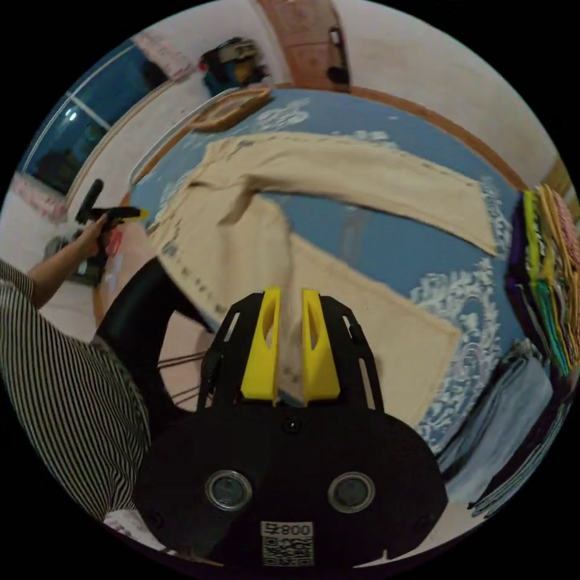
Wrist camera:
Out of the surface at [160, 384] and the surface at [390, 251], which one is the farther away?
The surface at [160, 384].
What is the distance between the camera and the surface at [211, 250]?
35.3 centimeters.
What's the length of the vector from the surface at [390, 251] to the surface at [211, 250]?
37.6 centimeters.
